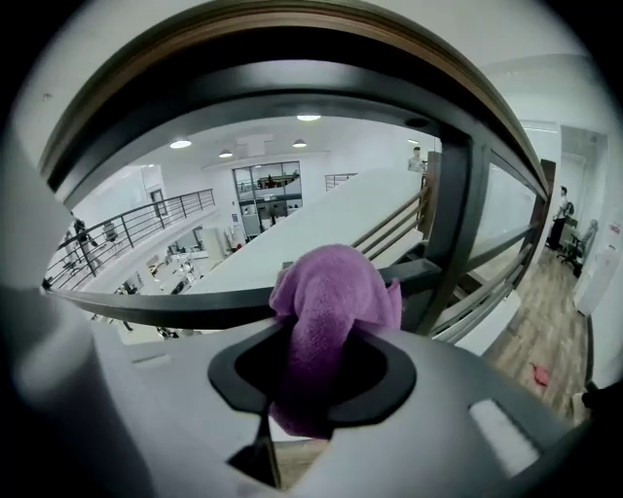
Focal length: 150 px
camera to the spot at x=195, y=190 distance pls
The camera is 503 centimetres from the spot at x=195, y=190.
camera to the spot at x=217, y=206 distance pls
The camera is 650 centimetres from the spot at x=217, y=206.
camera to the spot at x=219, y=165 distance pls
The camera is 558 centimetres from the spot at x=219, y=165.
camera to the spot at x=336, y=154 distance pls
The camera is 515 centimetres from the spot at x=336, y=154.
camera to the spot at x=242, y=171 distance pls
The camera is 643 centimetres from the spot at x=242, y=171.
camera to the spot at x=402, y=177 distance pls
The camera is 155 centimetres from the spot at x=402, y=177.
I'd like the distance from the camera to the spot at x=365, y=237.
It's roughly 172 centimetres from the lens.
